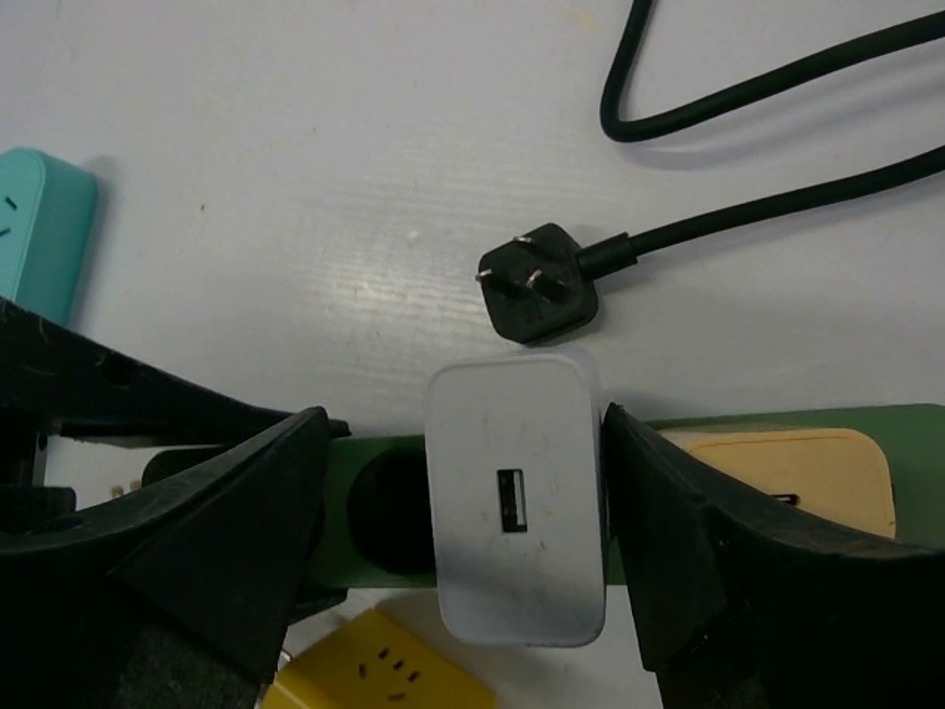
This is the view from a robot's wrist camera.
Question: in the image, relative to the white adapter, is the teal power strip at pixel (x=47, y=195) left or right?
Answer: Left

Question: Is the black plug to be moved right or left in the image to line up with the gripper, which stays still?
Answer: Left

Question: Is the black plug at a larger or smaller distance from the camera than the white adapter? Say farther or closer.
Answer: Farther

Question: Tell me whether the white adapter needs to go down or up in the image to reach the teal power strip.
Answer: Up

Question: Determine whether the black plug is down or up from the white adapter in the image.
Answer: Up

Question: Would you say the white adapter is closer to the viewer than the teal power strip, or farther from the viewer?
Answer: Closer

